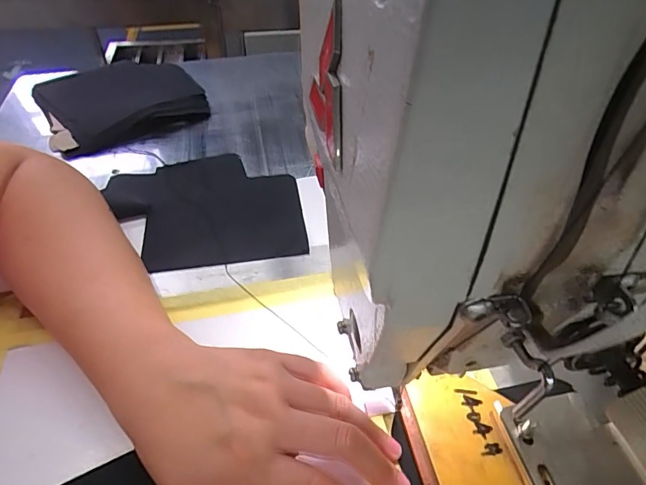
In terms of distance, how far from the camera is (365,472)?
8.63 inches

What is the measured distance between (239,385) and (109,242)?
149mm

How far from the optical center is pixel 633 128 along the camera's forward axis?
88 mm

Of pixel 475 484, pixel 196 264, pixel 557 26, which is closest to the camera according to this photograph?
pixel 557 26

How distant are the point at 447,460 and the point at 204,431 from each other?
5.19 inches

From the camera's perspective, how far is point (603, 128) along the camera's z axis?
0.287 ft

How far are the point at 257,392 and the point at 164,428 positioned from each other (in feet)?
0.158

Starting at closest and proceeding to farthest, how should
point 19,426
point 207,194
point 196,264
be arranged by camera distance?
point 19,426 → point 196,264 → point 207,194

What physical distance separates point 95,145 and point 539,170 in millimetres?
463

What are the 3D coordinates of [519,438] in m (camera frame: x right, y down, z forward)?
(0.107, 0.107, 0.238)

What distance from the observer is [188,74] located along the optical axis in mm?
557

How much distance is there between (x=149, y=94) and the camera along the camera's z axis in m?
0.497

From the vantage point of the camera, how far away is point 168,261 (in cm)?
34.4

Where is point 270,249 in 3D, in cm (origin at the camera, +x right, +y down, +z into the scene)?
(-4.3, 0.6, 35.4)

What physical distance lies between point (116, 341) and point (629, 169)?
243mm

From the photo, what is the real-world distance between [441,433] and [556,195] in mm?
196

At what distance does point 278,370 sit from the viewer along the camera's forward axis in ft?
0.775

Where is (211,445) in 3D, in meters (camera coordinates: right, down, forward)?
(-0.053, 0.098, 0.210)

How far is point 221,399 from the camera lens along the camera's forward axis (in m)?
0.222

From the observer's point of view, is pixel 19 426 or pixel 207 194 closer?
pixel 19 426

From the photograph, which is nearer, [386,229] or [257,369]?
[386,229]

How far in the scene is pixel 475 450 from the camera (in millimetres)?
243

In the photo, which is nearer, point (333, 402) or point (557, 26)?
point (557, 26)
